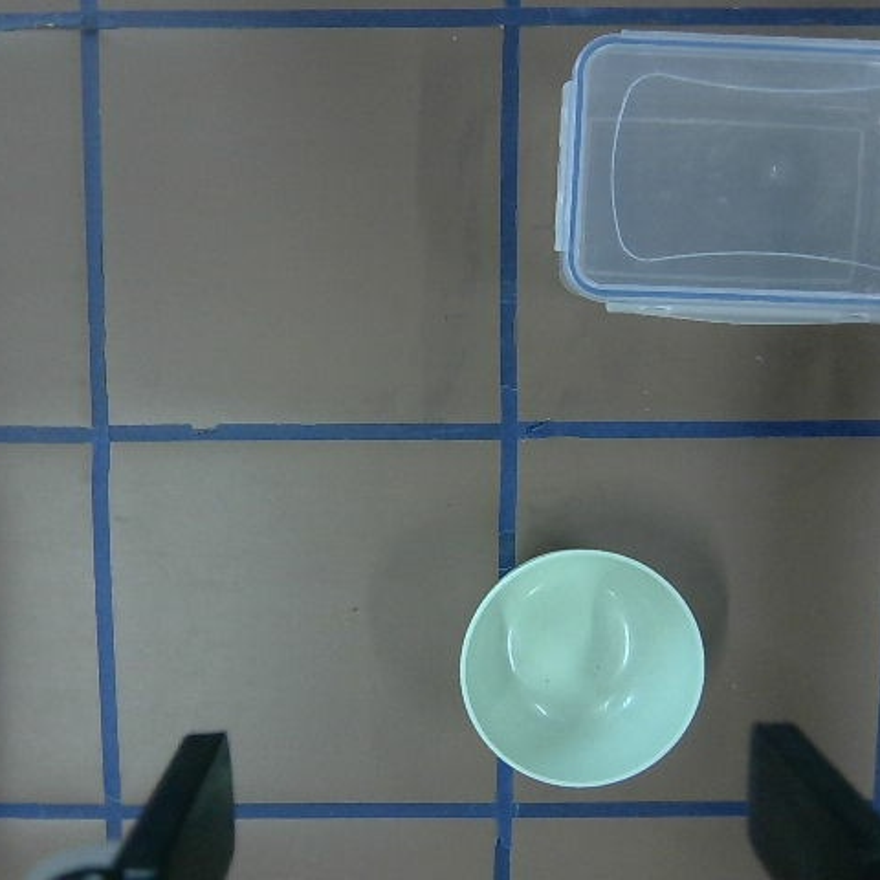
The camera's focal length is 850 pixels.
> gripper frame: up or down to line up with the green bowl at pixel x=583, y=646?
down
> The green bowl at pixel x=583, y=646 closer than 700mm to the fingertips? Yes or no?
yes
